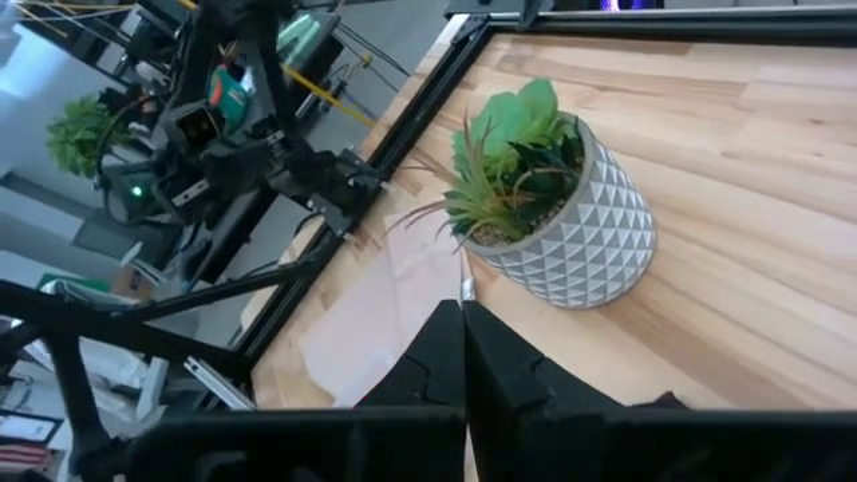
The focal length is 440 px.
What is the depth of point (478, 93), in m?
0.67
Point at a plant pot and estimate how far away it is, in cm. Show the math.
Position in the image: (579, 263)
Endpoints: (526, 287), (629, 179)
Span in the image = sqrt((629 - 526)**2 + (287 - 179)**2) = 149 px
Physical span ~ 11.3 cm
Depth = focal length * physical span / span in the image = 440 * 11.3 / 149 = 33.4 cm
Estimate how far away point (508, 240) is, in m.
0.33
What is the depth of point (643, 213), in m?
0.35
